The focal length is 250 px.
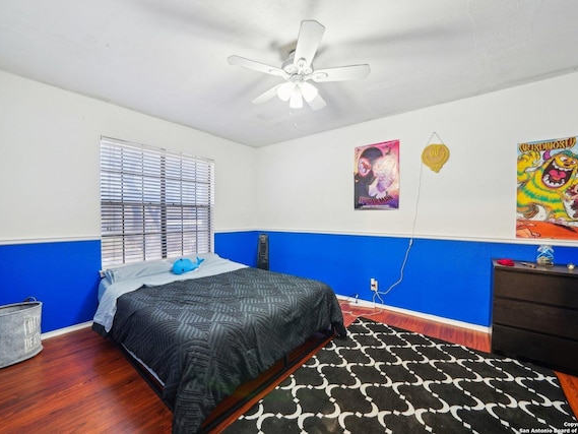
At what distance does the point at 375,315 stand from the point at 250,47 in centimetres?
317

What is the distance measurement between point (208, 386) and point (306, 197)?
3095mm

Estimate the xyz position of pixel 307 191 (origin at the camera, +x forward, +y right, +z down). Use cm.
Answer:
(409, 30, -42)

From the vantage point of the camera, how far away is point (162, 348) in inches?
62.6

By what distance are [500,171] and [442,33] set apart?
1.62 m

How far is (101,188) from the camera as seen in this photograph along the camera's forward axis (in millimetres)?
2763

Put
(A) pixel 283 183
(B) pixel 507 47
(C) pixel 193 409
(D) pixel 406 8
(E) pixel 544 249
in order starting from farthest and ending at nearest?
(A) pixel 283 183, (E) pixel 544 249, (B) pixel 507 47, (D) pixel 406 8, (C) pixel 193 409

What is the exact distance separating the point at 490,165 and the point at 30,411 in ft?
14.3

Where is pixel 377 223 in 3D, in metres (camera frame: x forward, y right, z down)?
(3.40, 1.20, 0.09)

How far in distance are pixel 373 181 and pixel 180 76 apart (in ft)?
8.52

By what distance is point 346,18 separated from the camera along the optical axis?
5.31 ft

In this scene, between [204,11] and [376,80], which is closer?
[204,11]

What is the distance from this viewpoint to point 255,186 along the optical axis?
4743 millimetres

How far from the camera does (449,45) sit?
191 cm

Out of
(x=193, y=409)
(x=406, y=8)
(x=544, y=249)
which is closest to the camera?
(x=193, y=409)

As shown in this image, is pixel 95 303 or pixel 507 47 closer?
pixel 507 47

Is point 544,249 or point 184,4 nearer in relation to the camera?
point 184,4

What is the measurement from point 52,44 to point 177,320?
7.53ft

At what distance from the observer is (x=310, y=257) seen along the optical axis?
13.3 ft

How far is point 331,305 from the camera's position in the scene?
251cm

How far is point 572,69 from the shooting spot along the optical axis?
2.26 m

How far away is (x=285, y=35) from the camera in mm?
1756

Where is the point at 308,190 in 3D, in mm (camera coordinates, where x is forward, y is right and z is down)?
(4079, 312, -436)
